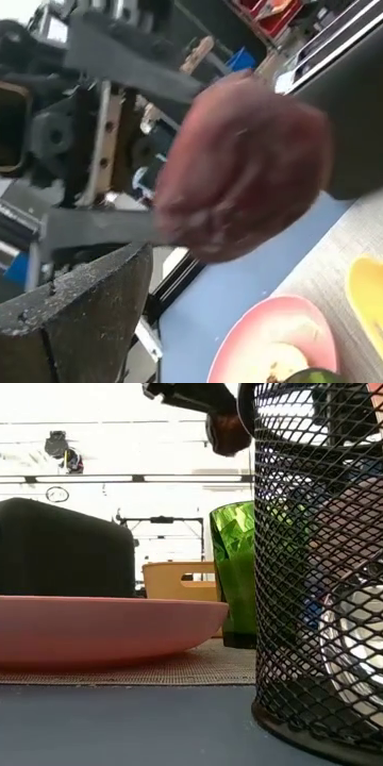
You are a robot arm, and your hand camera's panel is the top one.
1. Quick check: width of the fruit located at <243, 172>? Don't use digits.
five centimetres
2. In this picture, how far from the camera is the fruit located at <243, 172>? Don't use digits.
twelve centimetres
